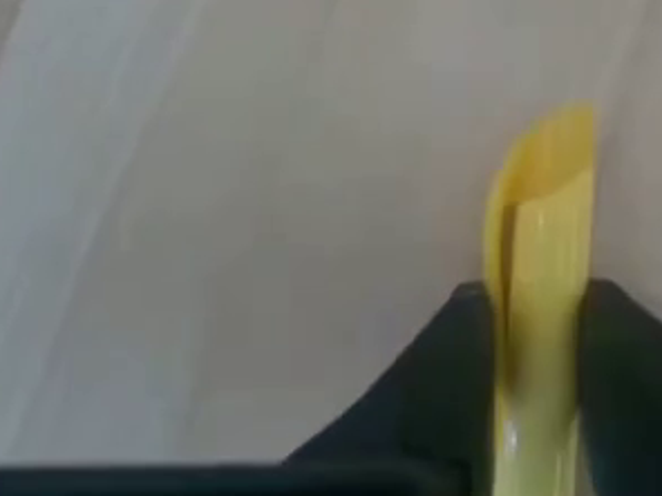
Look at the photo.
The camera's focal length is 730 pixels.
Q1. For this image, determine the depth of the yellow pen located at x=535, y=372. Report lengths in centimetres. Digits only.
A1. 9.5

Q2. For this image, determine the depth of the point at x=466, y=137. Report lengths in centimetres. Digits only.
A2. 10.0

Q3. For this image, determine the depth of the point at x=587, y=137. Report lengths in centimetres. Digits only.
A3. 9.7

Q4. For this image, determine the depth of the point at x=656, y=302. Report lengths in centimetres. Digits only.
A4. 9.6

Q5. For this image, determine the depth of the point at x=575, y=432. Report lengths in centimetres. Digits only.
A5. 9.6

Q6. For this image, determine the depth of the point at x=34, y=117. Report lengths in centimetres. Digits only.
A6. 11.0

